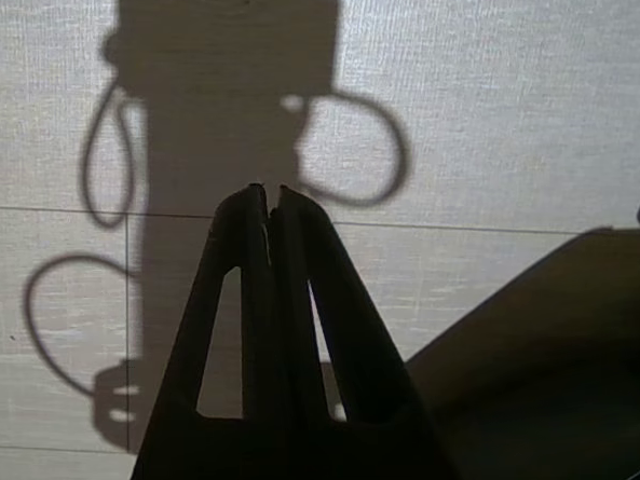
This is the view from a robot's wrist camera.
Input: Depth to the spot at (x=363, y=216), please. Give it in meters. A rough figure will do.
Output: Around 0.47m.
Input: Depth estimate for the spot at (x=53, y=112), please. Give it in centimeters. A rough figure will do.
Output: Looks like 41cm.
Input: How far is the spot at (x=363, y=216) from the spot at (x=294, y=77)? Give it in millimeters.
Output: Just about 102mm.
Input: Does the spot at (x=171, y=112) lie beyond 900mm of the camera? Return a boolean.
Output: False
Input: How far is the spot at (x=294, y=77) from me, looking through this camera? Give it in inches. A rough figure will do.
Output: Maybe 17in.
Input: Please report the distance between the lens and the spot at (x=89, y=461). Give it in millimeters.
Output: Maybe 521mm.
